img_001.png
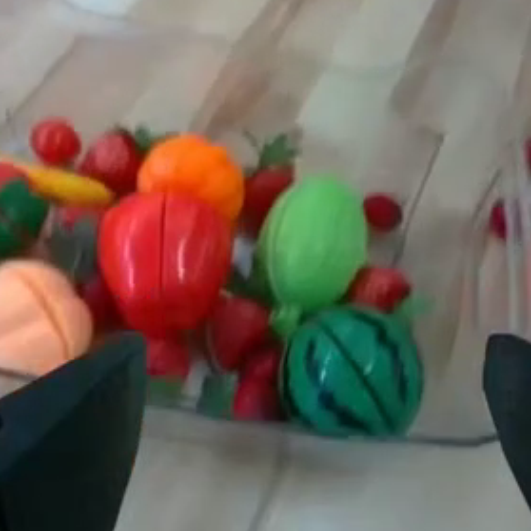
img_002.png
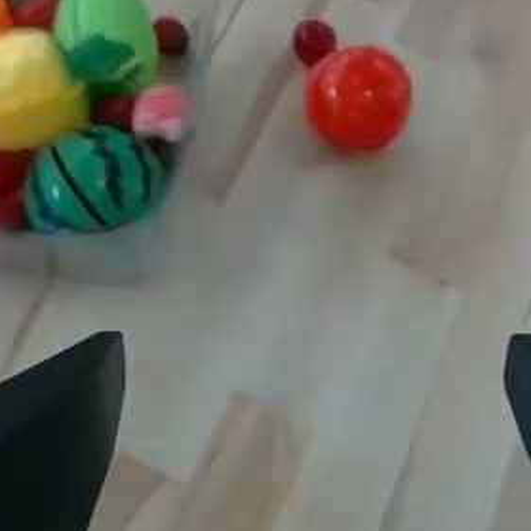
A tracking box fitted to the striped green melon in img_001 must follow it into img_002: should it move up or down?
up

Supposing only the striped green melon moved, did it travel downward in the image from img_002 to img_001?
yes

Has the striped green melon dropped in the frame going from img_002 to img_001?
yes

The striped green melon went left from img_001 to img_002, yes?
yes

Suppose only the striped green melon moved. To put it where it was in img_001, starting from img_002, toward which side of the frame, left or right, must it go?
right

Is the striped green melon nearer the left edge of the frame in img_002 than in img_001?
yes

